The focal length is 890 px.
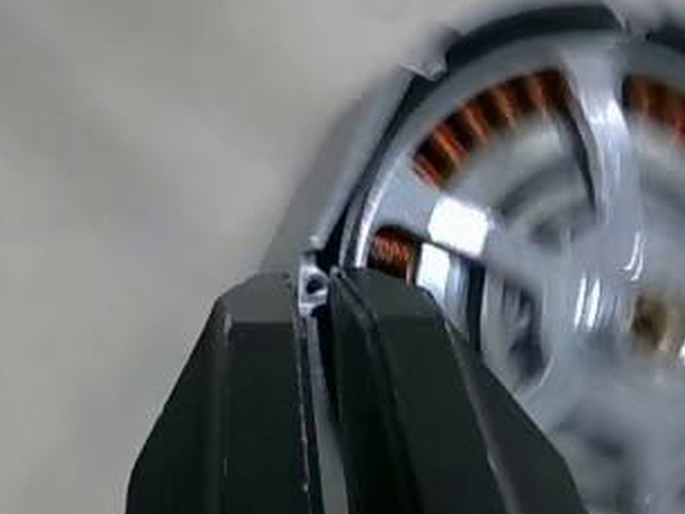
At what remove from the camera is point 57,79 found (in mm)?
117

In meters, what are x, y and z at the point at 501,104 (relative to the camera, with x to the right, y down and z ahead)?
(0.021, -0.020, 0.121)

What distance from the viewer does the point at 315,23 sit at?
0.136 meters

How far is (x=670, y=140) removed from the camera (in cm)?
12.6

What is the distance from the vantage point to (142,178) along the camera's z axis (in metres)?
0.122

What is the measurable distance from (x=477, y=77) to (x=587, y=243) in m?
0.026

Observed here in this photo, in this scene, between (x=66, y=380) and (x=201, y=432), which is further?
(x=66, y=380)

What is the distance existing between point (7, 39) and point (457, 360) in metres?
0.075

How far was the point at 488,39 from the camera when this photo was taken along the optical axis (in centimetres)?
12.2

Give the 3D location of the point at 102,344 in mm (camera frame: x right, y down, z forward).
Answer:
(-32, 12, 118)

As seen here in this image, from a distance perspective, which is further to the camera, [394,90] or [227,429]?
[394,90]

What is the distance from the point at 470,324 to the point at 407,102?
30mm

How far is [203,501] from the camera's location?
0.211ft

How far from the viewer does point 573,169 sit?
0.403ft

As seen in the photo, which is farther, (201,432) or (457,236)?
(457,236)

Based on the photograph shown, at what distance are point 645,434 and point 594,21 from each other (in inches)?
2.19

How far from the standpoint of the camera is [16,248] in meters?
0.114

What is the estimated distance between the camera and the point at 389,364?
0.078m

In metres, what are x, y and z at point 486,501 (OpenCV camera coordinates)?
(0.010, 0.018, 0.067)

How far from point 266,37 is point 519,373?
6.0cm
